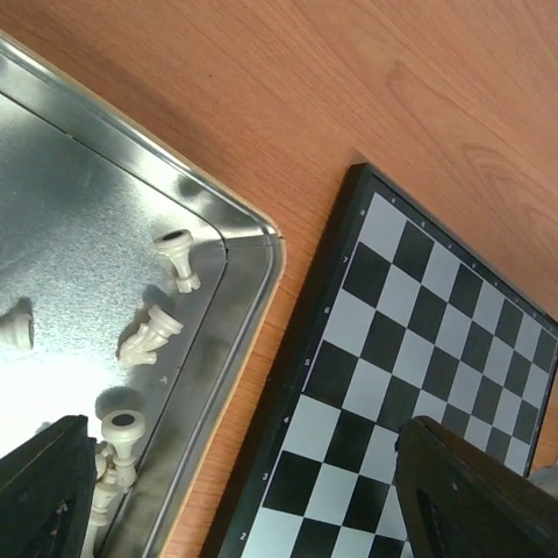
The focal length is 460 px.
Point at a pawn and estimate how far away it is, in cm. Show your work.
Location: (176, 244)
Opposite edges: (169, 232), (197, 287)
Span in pixels = √((197 - 169)² + (287 - 232)²) = 62 px
Physical span ≈ 2.9 cm
Depth = focal length · physical span / span in pixels = 460 · 2.9 / 62 = 21.5 cm
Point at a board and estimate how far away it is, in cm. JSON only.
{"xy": [405, 330], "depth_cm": 29.4}
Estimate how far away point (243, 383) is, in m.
0.252
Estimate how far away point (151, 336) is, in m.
0.209
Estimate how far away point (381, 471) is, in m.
0.088
